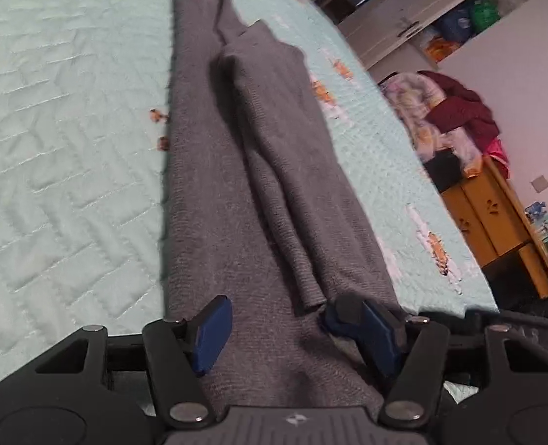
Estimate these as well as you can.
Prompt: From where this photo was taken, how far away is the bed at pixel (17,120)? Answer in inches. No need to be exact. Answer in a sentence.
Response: Seen from the camera, the bed at pixel (17,120) lies at a depth of 5 inches.

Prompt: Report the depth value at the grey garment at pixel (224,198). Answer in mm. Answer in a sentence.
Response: Relative to the camera, the grey garment at pixel (224,198) sits at a depth of 197 millimeters.

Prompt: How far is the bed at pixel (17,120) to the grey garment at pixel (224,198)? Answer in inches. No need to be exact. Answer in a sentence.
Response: The vector from the bed at pixel (17,120) to the grey garment at pixel (224,198) has a length of 5 inches.

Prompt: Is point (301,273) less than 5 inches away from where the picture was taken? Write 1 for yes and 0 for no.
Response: 0

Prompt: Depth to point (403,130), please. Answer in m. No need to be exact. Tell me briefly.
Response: Point (403,130) is at a depth of 1.07 meters.

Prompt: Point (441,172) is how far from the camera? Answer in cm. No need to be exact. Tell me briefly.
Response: The camera sees point (441,172) at a depth of 148 centimeters.

